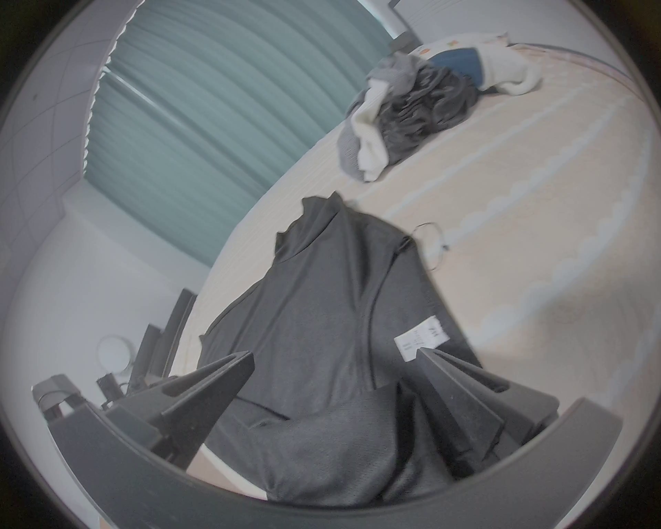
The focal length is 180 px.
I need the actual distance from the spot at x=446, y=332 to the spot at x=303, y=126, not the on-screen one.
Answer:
1.611 meters
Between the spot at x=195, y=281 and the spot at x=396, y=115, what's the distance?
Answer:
2.891 meters
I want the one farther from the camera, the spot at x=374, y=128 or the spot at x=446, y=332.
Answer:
the spot at x=374, y=128
